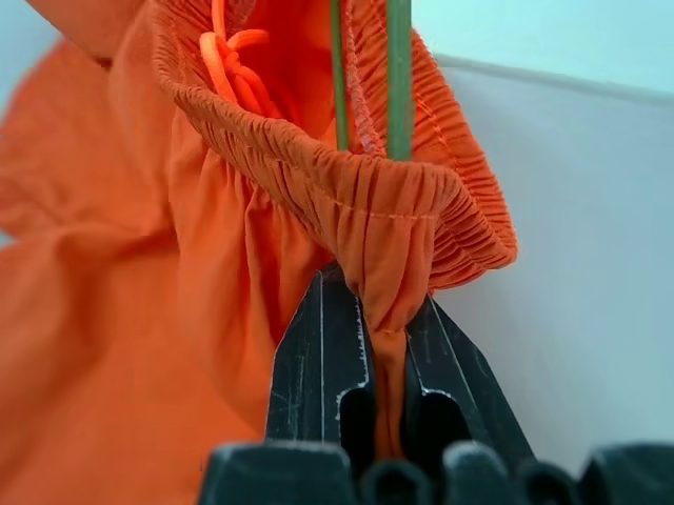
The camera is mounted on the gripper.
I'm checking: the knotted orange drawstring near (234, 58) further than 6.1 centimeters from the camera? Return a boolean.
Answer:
true
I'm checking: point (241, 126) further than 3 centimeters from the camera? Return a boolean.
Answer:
true
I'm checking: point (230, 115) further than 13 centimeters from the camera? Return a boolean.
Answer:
false
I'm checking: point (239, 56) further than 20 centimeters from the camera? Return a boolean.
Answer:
false
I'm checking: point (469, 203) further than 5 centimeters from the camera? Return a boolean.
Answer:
true
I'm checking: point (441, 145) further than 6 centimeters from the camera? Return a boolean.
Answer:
true
